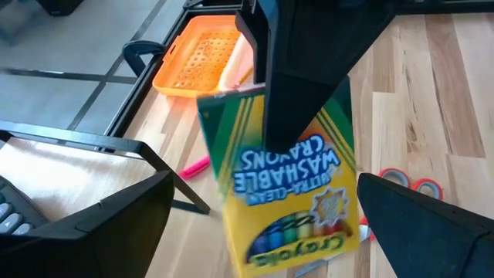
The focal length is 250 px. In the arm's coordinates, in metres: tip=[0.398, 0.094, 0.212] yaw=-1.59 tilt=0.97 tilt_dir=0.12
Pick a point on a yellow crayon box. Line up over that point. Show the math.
Yellow crayon box: pixel (285, 177)
Spot straight below the gripper: (275, 197)
Gap right in the image ≈ 0.006 m
Gap up in the image ≈ 0.007 m
Image right, in the arm's axes = (cos(yaw), sin(yaw)) = (cos(-1.59), sin(-1.59)) = (-0.019, -1.000)
Image up, in the arm's axes = (-sin(yaw), cos(yaw)) = (1.000, -0.019)
Move = gap right × image right + gap up × image up = 0.006 × (-0.019, -1.000) + 0.007 × (1.000, -0.019) = (0.007, -0.006) m
Target = tip + move = (0.398, 0.094) + (0.007, -0.006) = (0.405, 0.088) m
Distance to move = √(0.007² + (-0.006)²) = 0.009 m
Already lined up (within 0.02 m)? 0.009 < 0.02, so yes
